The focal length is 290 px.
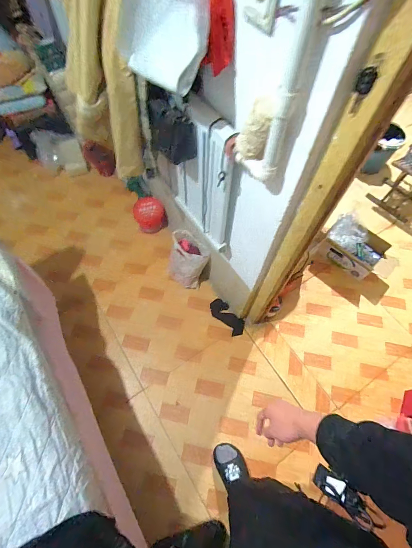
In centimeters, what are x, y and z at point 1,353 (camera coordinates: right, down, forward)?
(-65.0, 25.3, 91.5)

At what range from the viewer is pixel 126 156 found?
3.349 ft

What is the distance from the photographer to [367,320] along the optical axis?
1.728 m

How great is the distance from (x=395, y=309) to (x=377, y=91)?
1648 mm

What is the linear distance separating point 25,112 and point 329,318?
2209 millimetres

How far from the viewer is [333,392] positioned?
1532 millimetres

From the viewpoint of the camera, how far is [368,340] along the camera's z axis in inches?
66.71

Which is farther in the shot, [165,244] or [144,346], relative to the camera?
[165,244]

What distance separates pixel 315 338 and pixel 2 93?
2.244 metres

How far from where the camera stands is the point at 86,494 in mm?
808

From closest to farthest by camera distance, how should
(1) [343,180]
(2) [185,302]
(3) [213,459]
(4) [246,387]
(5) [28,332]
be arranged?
1. (1) [343,180]
2. (5) [28,332]
3. (3) [213,459]
4. (4) [246,387]
5. (2) [185,302]

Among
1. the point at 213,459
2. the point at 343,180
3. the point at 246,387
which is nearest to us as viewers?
the point at 343,180

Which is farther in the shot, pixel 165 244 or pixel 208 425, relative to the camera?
pixel 165 244

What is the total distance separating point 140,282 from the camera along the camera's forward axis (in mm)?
1747

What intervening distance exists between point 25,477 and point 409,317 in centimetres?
202.1

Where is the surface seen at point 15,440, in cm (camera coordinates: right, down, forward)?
(-54.0, 47.2, 81.5)

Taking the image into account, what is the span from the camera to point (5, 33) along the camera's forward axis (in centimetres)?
154.5

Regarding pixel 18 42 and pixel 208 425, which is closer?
pixel 208 425

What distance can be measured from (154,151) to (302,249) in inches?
24.32

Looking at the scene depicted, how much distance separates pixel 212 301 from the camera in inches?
67.93

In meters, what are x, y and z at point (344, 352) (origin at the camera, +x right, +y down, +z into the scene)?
(0.795, 0.450, 1.651)

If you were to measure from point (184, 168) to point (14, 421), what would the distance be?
0.997 metres

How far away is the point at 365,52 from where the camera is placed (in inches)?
18.07
